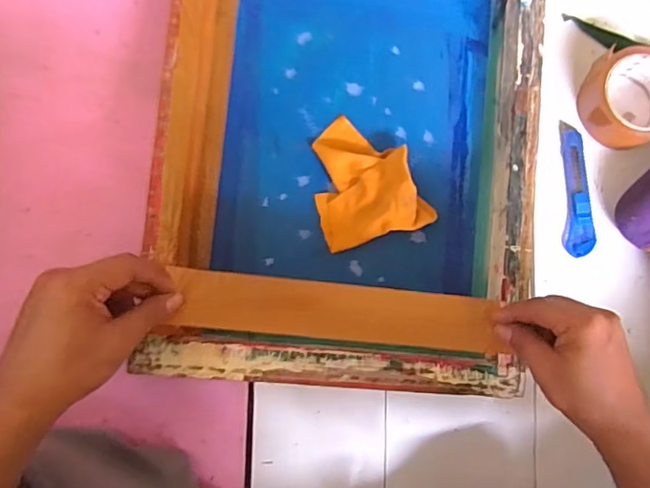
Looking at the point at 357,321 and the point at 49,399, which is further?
the point at 357,321

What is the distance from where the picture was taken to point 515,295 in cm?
51.5

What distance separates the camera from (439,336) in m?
0.52

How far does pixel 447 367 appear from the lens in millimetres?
509

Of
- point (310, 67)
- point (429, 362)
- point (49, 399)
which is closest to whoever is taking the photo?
point (49, 399)

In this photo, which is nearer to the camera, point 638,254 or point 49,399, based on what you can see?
point 49,399

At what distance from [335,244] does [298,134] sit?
11.8cm

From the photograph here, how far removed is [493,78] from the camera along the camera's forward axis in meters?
0.57

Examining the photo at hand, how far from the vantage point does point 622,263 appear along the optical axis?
0.55m

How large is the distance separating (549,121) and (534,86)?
2.37 inches

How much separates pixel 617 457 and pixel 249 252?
1.199 feet

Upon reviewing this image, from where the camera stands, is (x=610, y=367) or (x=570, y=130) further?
(x=570, y=130)

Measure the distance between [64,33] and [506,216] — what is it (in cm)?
46.5

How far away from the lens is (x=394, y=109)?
56.5cm

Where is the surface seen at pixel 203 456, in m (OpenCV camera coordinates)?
(-0.116, 0.204, 0.533)

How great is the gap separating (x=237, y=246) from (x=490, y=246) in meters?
0.26

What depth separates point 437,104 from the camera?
567mm

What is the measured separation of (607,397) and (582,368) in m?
0.03

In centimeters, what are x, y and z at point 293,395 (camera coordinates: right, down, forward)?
(-3.0, 14.9, 54.0)

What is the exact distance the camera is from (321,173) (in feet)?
1.82

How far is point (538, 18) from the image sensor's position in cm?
53.7

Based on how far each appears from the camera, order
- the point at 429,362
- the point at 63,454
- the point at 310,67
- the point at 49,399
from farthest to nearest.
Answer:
the point at 310,67
the point at 429,362
the point at 63,454
the point at 49,399

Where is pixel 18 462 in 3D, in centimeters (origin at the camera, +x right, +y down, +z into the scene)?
(-19.9, 14.3, 37.2)
